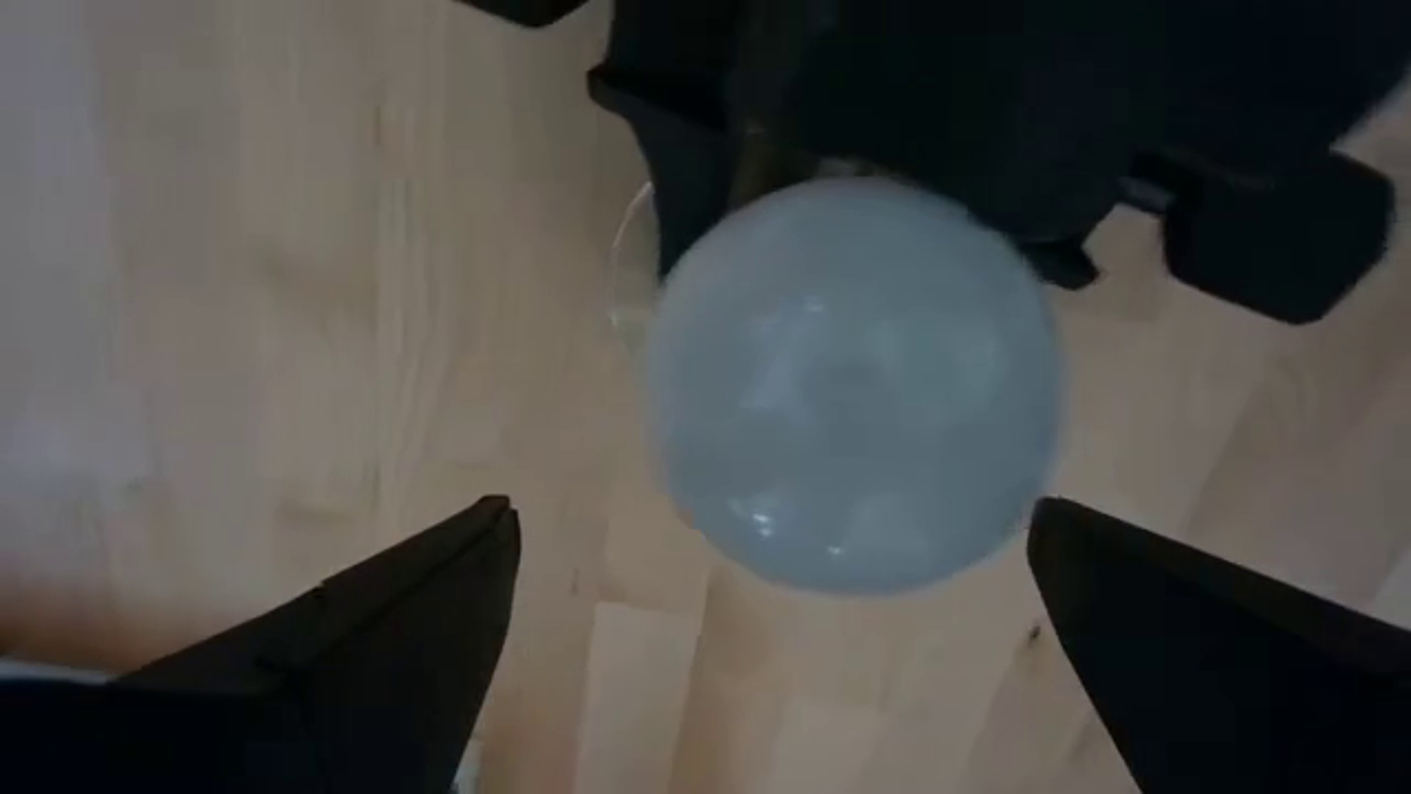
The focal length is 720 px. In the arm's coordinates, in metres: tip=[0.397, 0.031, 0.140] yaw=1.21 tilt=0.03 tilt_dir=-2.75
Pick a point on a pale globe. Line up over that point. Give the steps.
Pale globe: pixel (849, 387)
Spot straight below the gripper: (777, 528)
Gap right in the picture ≈ 0.008 m
Gap up in the picture ≈ 0.024 m
Picture right, in the arm's axes = (cos(yaw), sin(yaw)) = (cos(1.21), sin(1.21)) = (0.353, 0.936)
Picture up, in the arm's axes = (-sin(yaw), cos(yaw)) = (-0.936, 0.353)
Move = gap right · picture right + gap up · picture up = 0.008 · (0.353, 0.936) + 0.024 · (-0.936, 0.353) = (-0.020, 0.016) m
Goal = tip + move = (0.397, 0.031) + (-0.020, 0.016) = (0.377, 0.047) m
Distance to move = √((-0.020)² + 0.016²) = 0.026 m
Lined up before moving (within 0.02 m)? 0.026 ≥ 0.02, so no
